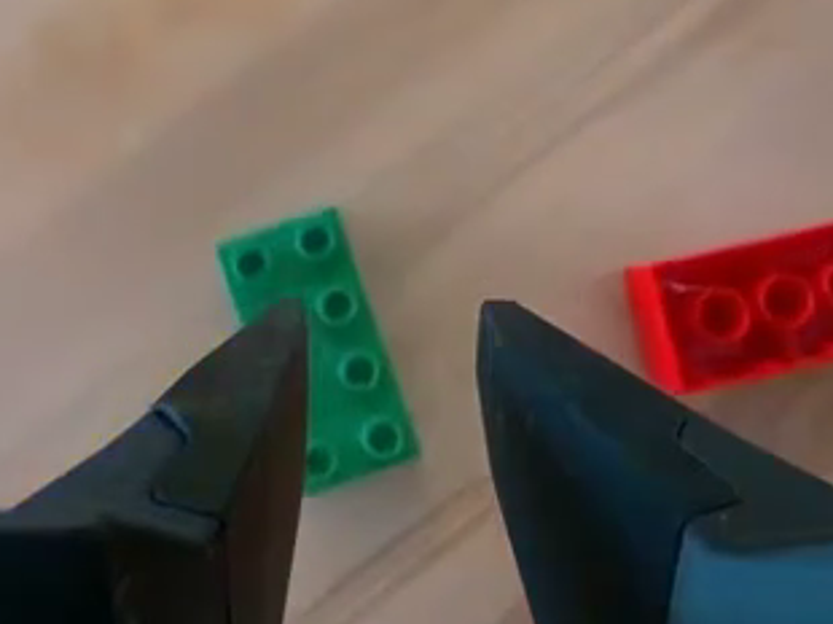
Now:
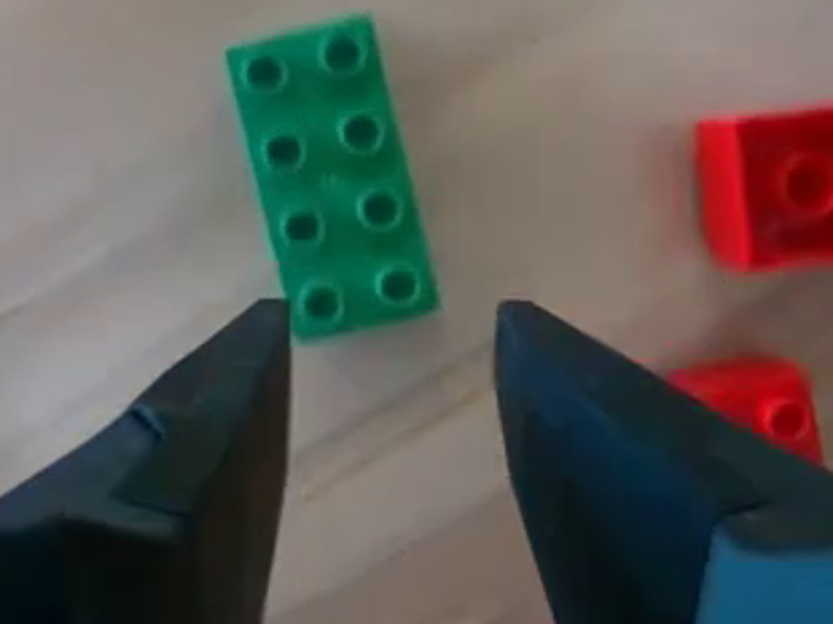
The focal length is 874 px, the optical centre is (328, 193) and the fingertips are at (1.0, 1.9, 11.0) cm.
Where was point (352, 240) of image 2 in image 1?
[337, 400]
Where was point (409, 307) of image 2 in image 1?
[394, 457]
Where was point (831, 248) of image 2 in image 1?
[751, 367]
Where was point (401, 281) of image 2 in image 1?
[384, 434]
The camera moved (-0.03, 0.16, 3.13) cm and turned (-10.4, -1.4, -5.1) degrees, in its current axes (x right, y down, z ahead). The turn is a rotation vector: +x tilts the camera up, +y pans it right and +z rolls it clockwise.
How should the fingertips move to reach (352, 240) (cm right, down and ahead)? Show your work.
Match in image 1: (337, 400)
Lens distortion: small
Corrected for the turn = (337, 400) rotated by (10.4, 1.4, 5.1) degrees = (347, 239)
Disparity in x = 347 - 352 = -5 px, too small to triangulate
Depth ≈ 17.9 cm
Right of the camera = (x - centre x) × depth / focal length = (352 - 328) × 17.9 / 874 = 0.5 cm
Down from the camera = (y - centre y) × depth / focal length = (240 - 193) × 17.9 / 874 = 1.0 cm
From the fingertips = (right, down, depth) - fingertips = (0.5, 1.0, 17.9) - (1.0, 1.9, 11.0) = (-0.5, -0.9, 6.9) cm
Between the fingers? no
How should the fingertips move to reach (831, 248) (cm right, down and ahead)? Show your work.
Match in image 1: (751, 367)
Lens distortion: small
Corrected for the turn = (751, 367) rotated by (10.4, 1.4, 5.1) degrees = (757, 245)
Disparity in x = 757 - 831 = -74 px
Pixels from centre = 757 - 328 = 429 px
Depth = (focal length × move right - pixels from centre × move ahead) / disparity = (874 × (-0.03) - 429 × 3.13) / (-74) = (-26.22 - 1342.77) / (-74) = -1368.99 / (-74) = 18.5 cm
Right of the camera ≈ 10.8 cm
Down from the camera ≈ 1.2 cm
From the fingertips = (right, down, depth) - fingertips = (10.8, 1.2, 18.5) - (1.0, 1.9, 11.0) = (9.8, -0.7, 7.5) cm
Between the fingers? no
